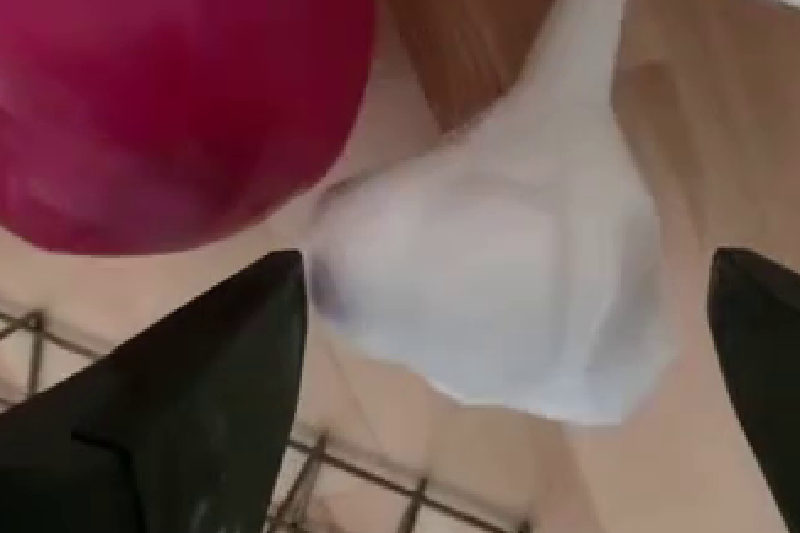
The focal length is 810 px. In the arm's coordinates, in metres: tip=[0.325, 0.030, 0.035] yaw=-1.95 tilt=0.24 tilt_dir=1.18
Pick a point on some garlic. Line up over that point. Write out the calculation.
Garlic: at (511, 259)
Where the gripper would land: (504, 286)
Gap right in the picture ≈ 0.001 m
Gap up in the picture ≈ 0.006 m
Picture right, in the arm's axes = (cos(yaw), sin(yaw)) = (cos(-1.95), sin(-1.95)) = (-0.370, -0.929)
Picture up, in the arm's axes = (-sin(yaw), cos(yaw)) = (0.929, -0.370)
Move = gap right · picture right + gap up · picture up = 0.001 · (-0.370, -0.929) + 0.006 · (0.929, -0.370) = (0.005, -0.003) m
New position = tip + move = (0.325, 0.030) + (0.005, -0.003) = (0.330, 0.027) m
Length of the move = √(0.005² + (-0.003)²) = 0.006 m
Lined up before moving (within 0.02 m)? 0.006 < 0.02, so yes
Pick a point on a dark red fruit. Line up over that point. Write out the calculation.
Dark red fruit: at (133, 11)
Where the gripper would land: (504, 286)
Gap right in the picture ≈ -0.042 m
Gap up in the picture ≈ 0.038 m
Picture right, in the arm's axes = (cos(yaw), sin(yaw)) = (cos(-1.95), sin(-1.95)) = (-0.370, -0.929)
Picture up, in the arm's axes = (-sin(yaw), cos(yaw)) = (0.929, -0.370)
Move = gap right · picture right + gap up · picture up = -0.042 · (-0.370, -0.929) + 0.038 · (0.929, -0.370) = (0.051, 0.025) m
New position = tip + move = (0.325, 0.030) + (0.051, 0.025) = (0.376, 0.055) m
Length of the move = √(0.051² + 0.025²) = 0.057 m
Lined up before moving (within 0.02 m)? 0.057 ≥ 0.02, so no
